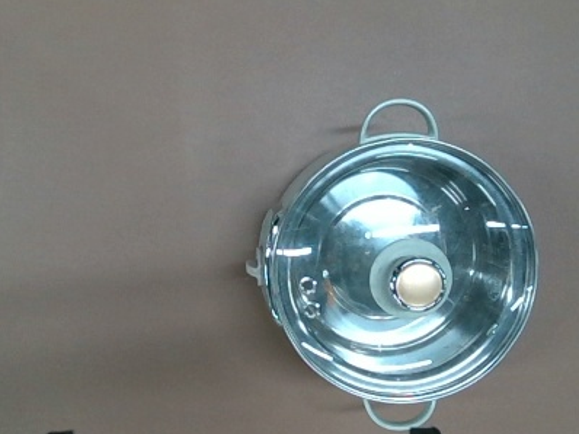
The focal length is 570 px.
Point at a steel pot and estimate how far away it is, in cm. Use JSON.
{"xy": [392, 267], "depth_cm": 46.4}
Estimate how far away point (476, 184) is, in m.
0.518
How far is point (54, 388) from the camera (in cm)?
64.6
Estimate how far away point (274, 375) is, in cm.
64.8
